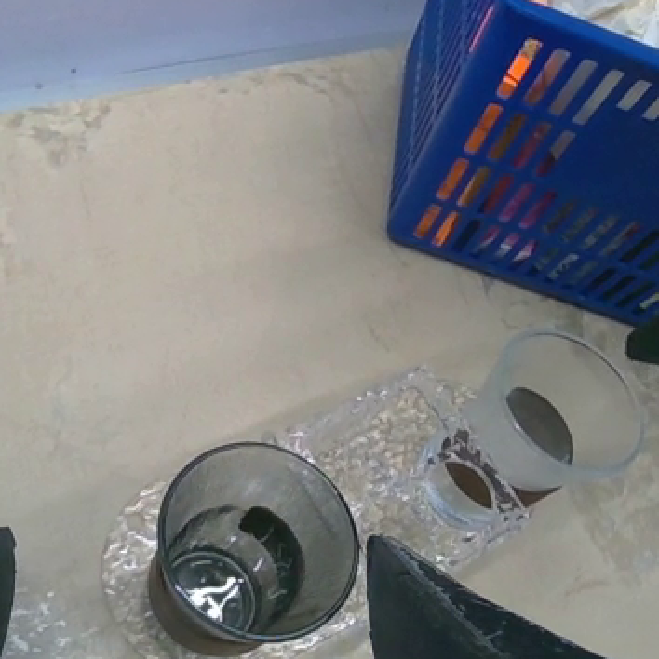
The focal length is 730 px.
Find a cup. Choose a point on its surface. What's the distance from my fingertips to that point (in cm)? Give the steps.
Where the fingertips would meet: at (187, 552), depth ≈ 14.8 cm
Cup: at (557, 417), depth ≈ 41.3 cm
Forward = object depth − fingertip depth = 41.3 − 14.8 = 26.5 cm
Right of the fingertips ≈ 19.7 cm
Down from the fingertips ≈ -3.3 cm
Distance = √(forward² + right² + down²) = √(26.5² + 19.7² + (-3.3)²) = 33.2 cm
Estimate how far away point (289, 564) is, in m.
0.337
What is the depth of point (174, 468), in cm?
41.6
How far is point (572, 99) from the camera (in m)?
0.400
